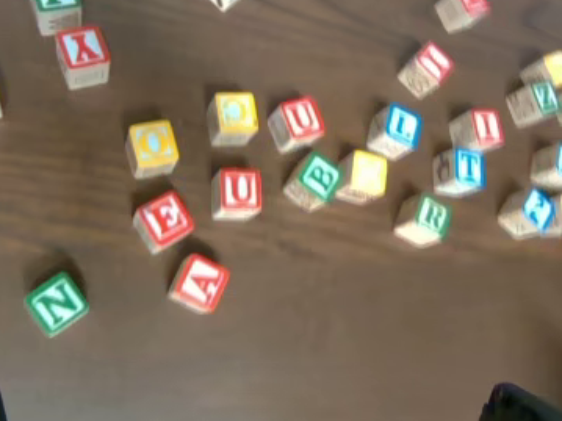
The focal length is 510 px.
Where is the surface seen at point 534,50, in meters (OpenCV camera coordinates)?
(0.265, -0.168, 0.563)

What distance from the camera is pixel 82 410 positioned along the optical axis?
0.319 meters

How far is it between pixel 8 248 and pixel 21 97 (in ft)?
0.360

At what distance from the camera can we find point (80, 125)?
0.365m

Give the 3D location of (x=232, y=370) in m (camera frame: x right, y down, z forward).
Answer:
(-0.036, 0.116, 0.362)

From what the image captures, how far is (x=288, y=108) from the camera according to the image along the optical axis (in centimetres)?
39.7

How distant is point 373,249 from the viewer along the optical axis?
431 mm

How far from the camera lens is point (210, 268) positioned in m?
0.344

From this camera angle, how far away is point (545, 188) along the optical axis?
0.519m

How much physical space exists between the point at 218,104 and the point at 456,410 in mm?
313

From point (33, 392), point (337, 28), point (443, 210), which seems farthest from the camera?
point (337, 28)

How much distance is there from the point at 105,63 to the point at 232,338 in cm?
21.7

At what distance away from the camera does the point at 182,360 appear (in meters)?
0.351

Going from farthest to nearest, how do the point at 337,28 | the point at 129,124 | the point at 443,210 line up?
the point at 337,28 → the point at 443,210 → the point at 129,124

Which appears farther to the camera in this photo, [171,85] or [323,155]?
[323,155]

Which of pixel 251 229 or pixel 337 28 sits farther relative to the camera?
pixel 337 28

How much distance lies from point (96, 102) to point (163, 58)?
0.066 metres

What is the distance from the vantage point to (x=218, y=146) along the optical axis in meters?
0.401

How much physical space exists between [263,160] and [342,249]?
0.096 metres

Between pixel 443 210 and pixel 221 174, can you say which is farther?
pixel 443 210

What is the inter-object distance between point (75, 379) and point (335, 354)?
0.193m

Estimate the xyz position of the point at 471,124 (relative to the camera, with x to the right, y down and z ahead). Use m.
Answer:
(0.166, -0.075, 0.463)

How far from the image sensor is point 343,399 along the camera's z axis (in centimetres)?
38.9
